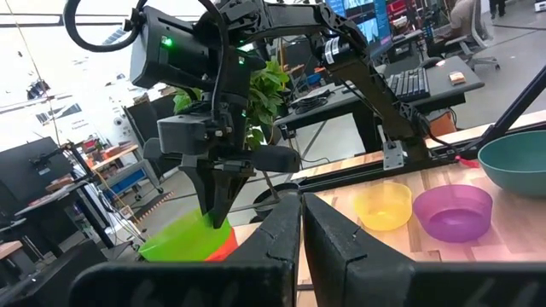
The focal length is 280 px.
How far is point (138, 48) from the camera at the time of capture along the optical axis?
0.28 metres

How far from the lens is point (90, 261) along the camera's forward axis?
224.2cm

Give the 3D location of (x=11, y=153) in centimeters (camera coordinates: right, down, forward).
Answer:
(-253.5, -2.1, 262.5)

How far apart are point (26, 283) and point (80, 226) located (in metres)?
1.37

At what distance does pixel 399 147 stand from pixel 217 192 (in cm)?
65.5

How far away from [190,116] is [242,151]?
0.07 metres

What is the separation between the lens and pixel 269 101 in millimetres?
532

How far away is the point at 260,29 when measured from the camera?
341mm

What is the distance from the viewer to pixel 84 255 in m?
2.22

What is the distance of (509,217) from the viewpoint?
444 mm

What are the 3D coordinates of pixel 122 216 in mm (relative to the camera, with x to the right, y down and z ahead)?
(-1906, 749, 3417)

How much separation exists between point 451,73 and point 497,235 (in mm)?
872

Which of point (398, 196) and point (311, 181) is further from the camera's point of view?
point (311, 181)

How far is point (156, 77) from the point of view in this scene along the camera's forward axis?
0.889ft

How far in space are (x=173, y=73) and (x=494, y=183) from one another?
1.973ft

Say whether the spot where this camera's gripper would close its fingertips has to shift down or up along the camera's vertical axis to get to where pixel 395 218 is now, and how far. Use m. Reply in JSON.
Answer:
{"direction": "down", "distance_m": 0.108}

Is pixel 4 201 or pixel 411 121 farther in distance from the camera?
pixel 4 201

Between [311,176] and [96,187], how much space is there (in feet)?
10.70

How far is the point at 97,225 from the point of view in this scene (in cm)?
321.6

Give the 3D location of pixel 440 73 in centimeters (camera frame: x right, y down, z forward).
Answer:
(71.1, -35.4, 117.8)

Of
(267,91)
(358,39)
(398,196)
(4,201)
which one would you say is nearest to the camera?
(358,39)

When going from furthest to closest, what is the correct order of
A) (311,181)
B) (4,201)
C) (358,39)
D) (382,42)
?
(4,201) > (382,42) > (311,181) > (358,39)

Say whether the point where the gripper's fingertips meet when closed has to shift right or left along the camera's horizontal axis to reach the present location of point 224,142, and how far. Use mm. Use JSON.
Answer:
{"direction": "left", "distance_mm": 64}

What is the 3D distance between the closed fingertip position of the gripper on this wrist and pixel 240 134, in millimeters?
217

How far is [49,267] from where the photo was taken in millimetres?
2079

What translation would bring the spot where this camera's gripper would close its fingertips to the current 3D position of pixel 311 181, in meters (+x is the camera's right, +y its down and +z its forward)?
(0.102, 0.059, 0.748)

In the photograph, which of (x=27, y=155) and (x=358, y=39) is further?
(x=27, y=155)
